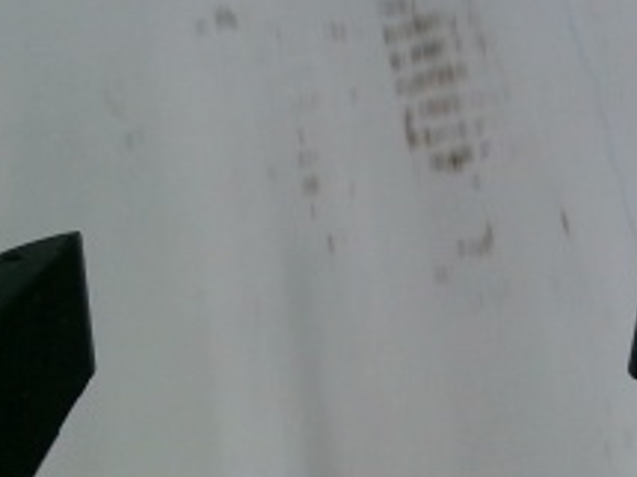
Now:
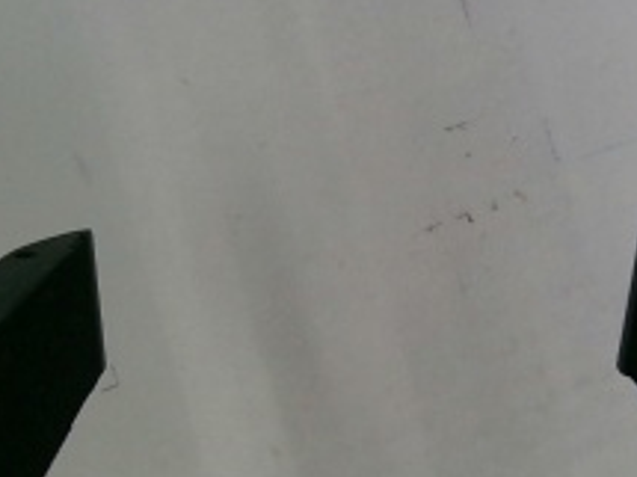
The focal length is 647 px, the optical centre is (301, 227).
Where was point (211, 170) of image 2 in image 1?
out of view
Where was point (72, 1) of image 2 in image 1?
out of view
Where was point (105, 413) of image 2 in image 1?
out of view
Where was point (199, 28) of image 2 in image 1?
out of view
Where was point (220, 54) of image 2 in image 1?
out of view
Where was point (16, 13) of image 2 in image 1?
out of view
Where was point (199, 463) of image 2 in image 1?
out of view
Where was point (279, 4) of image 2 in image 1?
out of view
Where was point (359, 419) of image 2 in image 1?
out of view
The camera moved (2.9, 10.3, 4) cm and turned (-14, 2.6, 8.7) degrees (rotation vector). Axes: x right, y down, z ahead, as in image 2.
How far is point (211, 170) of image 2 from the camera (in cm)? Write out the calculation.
Same point in image 1: out of view, so can't triangulate
Estimated depth ≈ 19.2 cm
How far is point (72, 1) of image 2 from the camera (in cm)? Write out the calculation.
Same point in image 1: out of view, so can't triangulate
Estimated depth ≈ 18.8 cm
